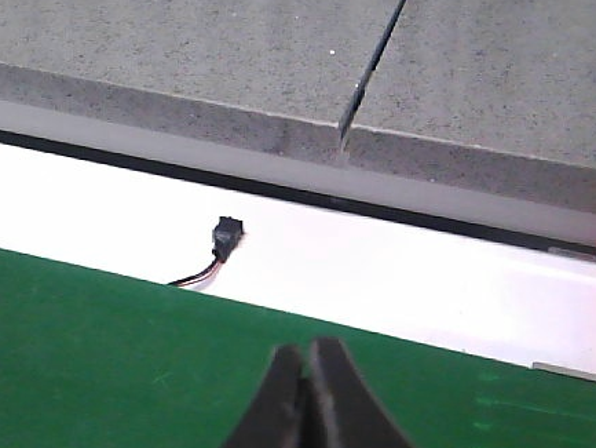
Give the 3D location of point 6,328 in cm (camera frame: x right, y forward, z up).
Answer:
(-17.1, 40.3, -6.1)

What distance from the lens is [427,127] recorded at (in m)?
0.512

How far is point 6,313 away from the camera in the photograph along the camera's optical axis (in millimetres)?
412

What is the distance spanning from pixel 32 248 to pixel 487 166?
363 millimetres

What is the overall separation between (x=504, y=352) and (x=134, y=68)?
37.1cm

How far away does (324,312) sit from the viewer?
0.503 m

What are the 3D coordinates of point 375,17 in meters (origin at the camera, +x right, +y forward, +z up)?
(0.074, 0.647, 0.198)

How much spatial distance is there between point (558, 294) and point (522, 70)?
193mm

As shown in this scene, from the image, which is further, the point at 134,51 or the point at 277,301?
the point at 134,51

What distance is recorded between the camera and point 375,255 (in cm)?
54.6

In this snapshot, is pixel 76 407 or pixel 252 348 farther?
pixel 252 348

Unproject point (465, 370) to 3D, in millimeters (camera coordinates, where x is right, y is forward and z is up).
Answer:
(94, 383, -82)

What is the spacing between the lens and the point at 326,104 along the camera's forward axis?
53.3 centimetres

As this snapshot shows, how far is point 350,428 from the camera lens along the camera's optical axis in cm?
8.5

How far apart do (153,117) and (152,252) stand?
113 millimetres

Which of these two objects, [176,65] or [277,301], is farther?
[176,65]

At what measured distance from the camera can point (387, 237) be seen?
1.839ft

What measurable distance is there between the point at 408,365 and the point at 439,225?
0.212 m

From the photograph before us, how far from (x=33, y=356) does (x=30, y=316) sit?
30mm

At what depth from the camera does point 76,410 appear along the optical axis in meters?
0.365

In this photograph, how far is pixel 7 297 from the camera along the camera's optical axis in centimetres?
42.1

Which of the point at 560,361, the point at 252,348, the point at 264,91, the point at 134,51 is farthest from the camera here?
the point at 134,51

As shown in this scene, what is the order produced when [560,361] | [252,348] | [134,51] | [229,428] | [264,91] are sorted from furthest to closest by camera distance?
[134,51] > [264,91] > [560,361] > [252,348] > [229,428]
